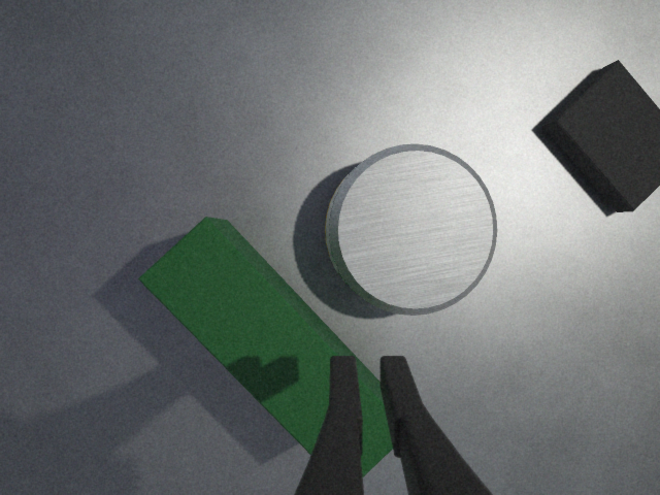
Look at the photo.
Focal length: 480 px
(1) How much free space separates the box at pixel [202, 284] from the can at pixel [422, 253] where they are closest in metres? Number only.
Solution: 0.023
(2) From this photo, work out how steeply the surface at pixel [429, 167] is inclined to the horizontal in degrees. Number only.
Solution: 0
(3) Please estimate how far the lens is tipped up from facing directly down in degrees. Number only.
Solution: 5
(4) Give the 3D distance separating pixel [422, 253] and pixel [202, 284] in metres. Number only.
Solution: 0.106
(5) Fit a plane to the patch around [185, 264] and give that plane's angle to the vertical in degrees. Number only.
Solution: 90
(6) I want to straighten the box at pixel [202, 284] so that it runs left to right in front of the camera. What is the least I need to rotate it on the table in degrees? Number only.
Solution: 47
